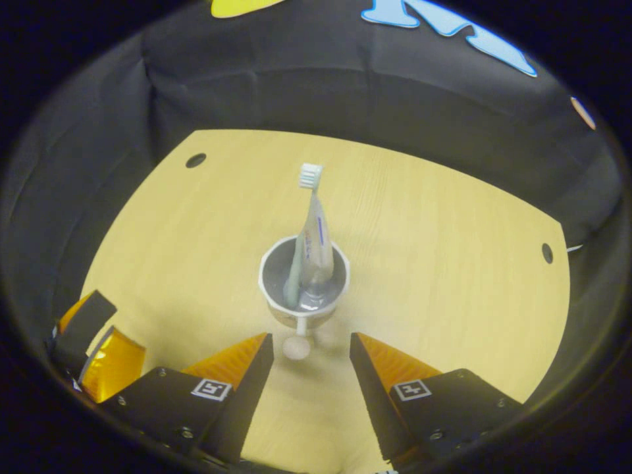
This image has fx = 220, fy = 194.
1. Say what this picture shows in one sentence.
A gripper's wide-angle camera looks down at a cup with a toothbrush in it on a light wooden table.
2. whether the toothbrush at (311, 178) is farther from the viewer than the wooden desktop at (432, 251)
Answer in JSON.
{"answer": false}
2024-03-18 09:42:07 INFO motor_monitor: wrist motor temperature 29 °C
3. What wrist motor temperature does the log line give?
29 °C
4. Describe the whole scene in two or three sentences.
A cup holding a toothbrush and what looks like a small tube stands on a light wood-grain table. Dark fabric surrounds the back and sides of the table, with parts of colourful shapes along the top. Black and orange gripper fingers reach in from the bottom of the view.
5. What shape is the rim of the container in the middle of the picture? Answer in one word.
Round
